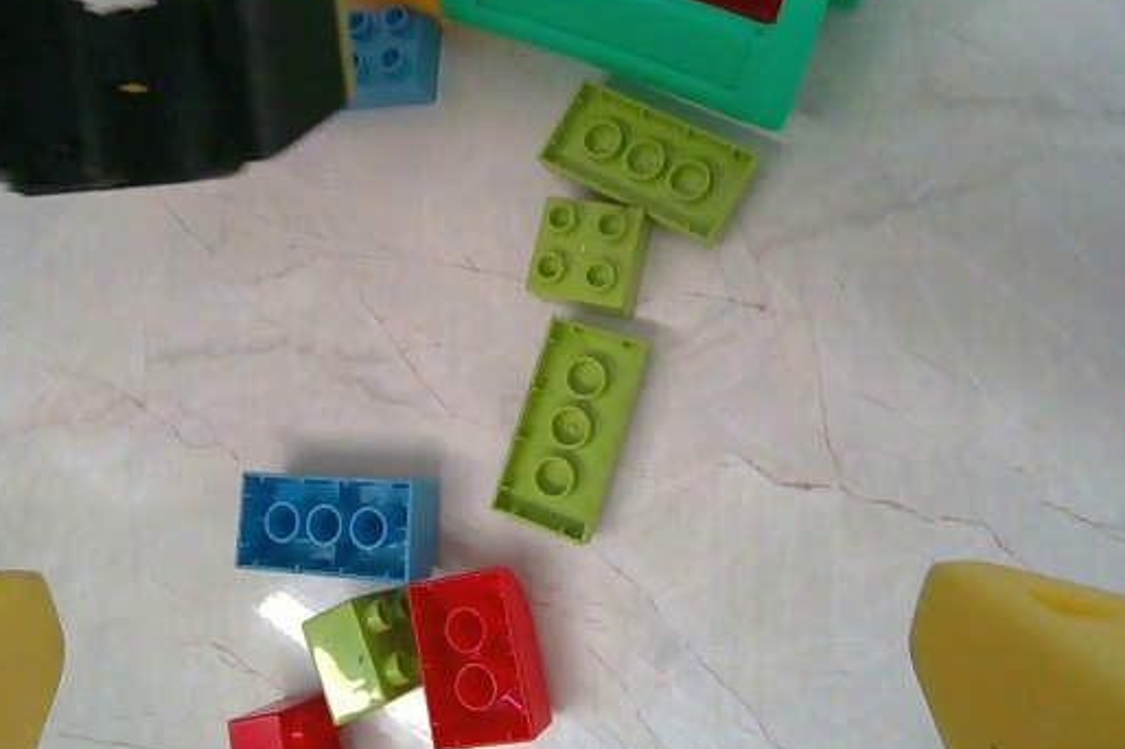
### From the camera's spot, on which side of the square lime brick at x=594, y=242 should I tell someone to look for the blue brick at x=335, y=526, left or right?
left

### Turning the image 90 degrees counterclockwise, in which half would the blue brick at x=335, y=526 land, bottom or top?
bottom

